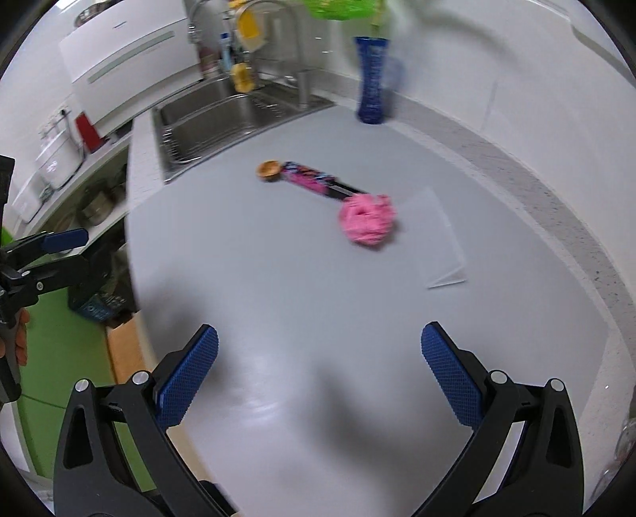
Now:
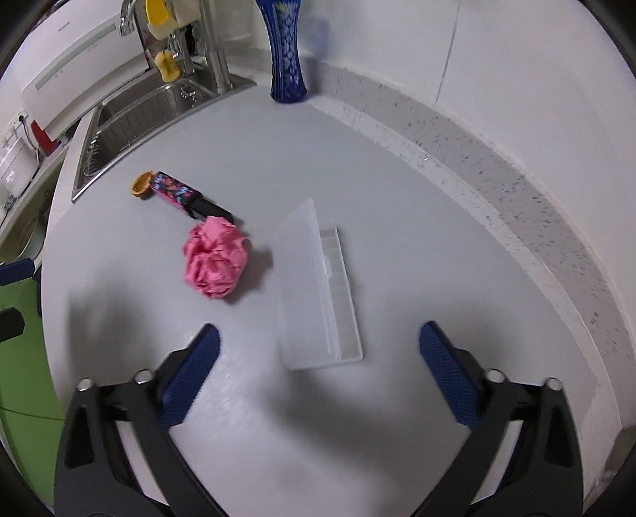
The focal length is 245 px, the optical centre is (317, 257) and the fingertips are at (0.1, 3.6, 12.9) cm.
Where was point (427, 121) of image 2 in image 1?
[475, 144]
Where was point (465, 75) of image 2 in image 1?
[501, 114]
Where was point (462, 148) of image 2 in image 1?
[498, 162]
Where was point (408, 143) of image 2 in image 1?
[462, 159]
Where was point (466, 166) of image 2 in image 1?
[501, 175]
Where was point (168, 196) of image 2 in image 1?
[305, 179]
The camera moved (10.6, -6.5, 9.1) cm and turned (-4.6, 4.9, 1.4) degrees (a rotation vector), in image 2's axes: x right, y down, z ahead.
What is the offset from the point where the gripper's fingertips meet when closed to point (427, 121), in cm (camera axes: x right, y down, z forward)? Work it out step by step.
In image 1: (475, 144)
Lens distortion: too large to triangulate
Depth by eye ≈ 22.2 cm
Right of the camera ≈ 12.2 cm
Down from the camera ≈ -15.1 cm
From the fingertips = (right, down, depth) − fingertips = (12.2, -15.1, 22.2) − (0.1, 3.6, 12.9) = (12.1, -18.7, 9.3) cm
If I closed now, would that point be between the fingertips? no
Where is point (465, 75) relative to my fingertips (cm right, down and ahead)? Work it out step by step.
In image 1: (501, 114)
Lens distortion: too large to triangulate
Depth by eye ≈ 15.3 cm
Right of the camera ≈ 14.2 cm
Down from the camera ≈ -17.5 cm
From the fingertips = (right, down, depth) − fingertips = (14.2, -17.5, 15.3) − (0.1, 3.6, 12.9) = (14.1, -21.1, 2.4) cm
If I closed now, would that point be between the fingertips? no
